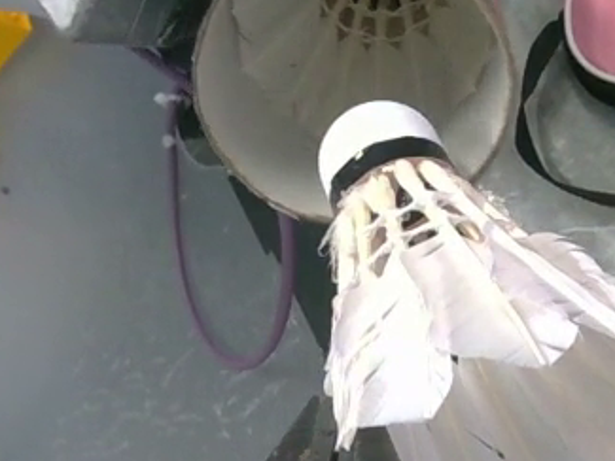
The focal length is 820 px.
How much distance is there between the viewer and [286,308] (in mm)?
512

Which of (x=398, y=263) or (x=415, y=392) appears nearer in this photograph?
(x=415, y=392)

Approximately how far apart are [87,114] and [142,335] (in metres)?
0.185

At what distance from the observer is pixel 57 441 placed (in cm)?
63.4

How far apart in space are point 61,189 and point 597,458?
0.584m

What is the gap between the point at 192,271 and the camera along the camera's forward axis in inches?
22.46

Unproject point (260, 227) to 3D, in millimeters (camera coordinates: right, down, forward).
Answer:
(-29, -1, 538)

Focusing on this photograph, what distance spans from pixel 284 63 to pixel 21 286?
55.4 cm

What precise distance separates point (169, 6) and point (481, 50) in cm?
7.5

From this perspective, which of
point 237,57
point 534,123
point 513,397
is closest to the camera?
point 513,397

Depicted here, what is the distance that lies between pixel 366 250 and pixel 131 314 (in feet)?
1.569

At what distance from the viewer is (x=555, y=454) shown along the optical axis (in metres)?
0.144

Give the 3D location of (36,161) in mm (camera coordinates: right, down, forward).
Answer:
(-218, -54, 695)

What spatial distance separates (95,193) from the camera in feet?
2.115

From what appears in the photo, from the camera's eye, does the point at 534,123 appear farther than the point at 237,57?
Yes

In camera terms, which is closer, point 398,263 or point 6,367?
point 398,263

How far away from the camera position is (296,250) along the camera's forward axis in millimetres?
516

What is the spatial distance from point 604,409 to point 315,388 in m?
0.363

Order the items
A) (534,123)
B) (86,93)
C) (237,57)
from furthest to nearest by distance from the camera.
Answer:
(86,93)
(534,123)
(237,57)

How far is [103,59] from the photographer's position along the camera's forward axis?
65.7 cm

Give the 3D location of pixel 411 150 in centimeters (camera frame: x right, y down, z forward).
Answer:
(2.1, -1.6, 16.3)

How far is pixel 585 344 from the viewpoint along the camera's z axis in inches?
5.24

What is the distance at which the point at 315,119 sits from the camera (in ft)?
0.634
